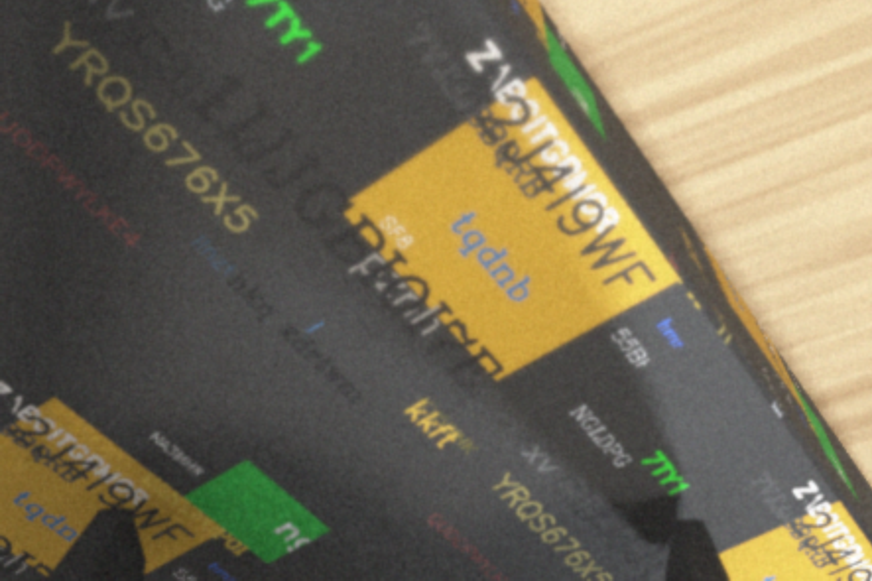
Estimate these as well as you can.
Tell me the sideways offset of the box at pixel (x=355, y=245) relative to the end effector. Answer: Left: 3 mm
Tell me whether the spot at pixel (x=855, y=6) sits left of the fingers. True or false? Answer: False
Lining up with the spot at pixel (x=804, y=176) — what's the left/right and up/down move for the gripper? Answer: Right: 57 mm, then up: 32 mm
Would the spot at pixel (x=855, y=6) remain out ahead of the end effector after it moves 19 mm forward? True or false? Answer: True
in the cam frame, jaws up or down toward the box Answer: Up
Should the gripper go up or down in the onboard camera view so it's aimed squarely at the spot at pixel (x=855, y=6)? Answer: Up
What is the projected distance from the fingertips to the spot at pixel (x=804, y=176) along the approach direction? Answer: ~38 mm
